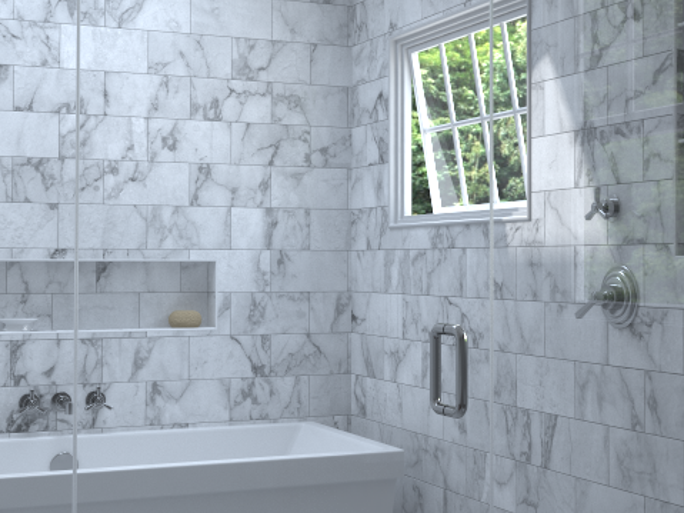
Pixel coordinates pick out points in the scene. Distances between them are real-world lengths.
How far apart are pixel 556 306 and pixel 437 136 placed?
145 cm

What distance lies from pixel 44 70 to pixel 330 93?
5.14 feet

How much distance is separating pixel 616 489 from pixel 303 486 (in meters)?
1.33

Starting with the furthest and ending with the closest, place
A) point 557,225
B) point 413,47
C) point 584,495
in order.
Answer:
1. point 413,47
2. point 557,225
3. point 584,495

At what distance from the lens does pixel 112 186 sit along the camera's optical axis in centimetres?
652

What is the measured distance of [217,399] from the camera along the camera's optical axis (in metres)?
6.22

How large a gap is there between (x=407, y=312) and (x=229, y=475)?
1.42 meters

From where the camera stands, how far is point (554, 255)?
232 inches

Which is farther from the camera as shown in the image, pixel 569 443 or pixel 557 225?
pixel 557 225

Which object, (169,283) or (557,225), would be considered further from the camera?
(169,283)

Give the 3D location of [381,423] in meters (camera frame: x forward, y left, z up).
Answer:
(6.25, -0.20, -0.82)

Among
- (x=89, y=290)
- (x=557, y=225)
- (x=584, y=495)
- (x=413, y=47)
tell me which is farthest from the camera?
(x=413, y=47)

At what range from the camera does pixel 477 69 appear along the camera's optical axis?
6.76 meters

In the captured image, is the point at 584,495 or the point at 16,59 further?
the point at 16,59

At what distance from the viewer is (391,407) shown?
6.21 m

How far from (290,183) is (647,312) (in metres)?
2.15

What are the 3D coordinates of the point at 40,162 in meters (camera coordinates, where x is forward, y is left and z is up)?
(6.49, 1.53, 0.48)

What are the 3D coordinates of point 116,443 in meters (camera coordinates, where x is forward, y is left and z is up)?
(5.96, 1.05, -0.87)

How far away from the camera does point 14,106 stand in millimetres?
6595

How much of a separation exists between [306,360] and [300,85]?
1.63 meters

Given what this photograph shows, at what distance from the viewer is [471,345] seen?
19.5 ft

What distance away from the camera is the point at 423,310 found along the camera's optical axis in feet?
20.4

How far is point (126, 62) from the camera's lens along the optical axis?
685 cm
